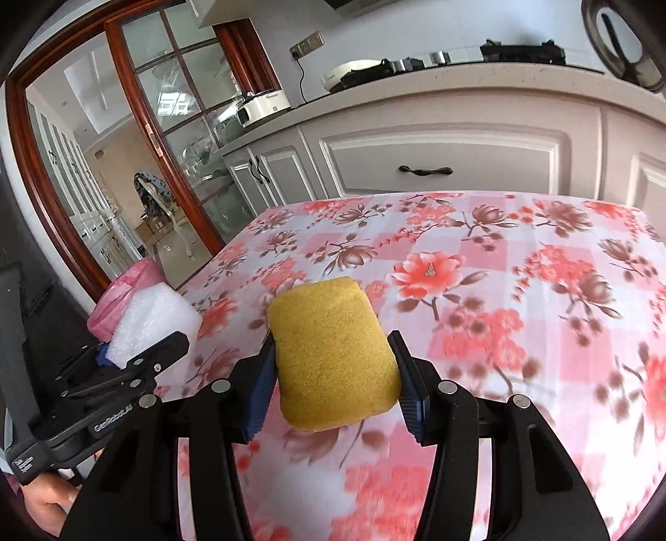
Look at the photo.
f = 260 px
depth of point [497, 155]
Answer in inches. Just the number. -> 13.8
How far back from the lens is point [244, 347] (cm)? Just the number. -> 26.6
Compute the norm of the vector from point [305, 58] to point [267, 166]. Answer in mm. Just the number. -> 749
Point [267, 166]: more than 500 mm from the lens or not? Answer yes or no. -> Yes
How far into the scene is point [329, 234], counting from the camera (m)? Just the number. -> 0.389
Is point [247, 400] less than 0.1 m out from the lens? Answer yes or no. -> Yes
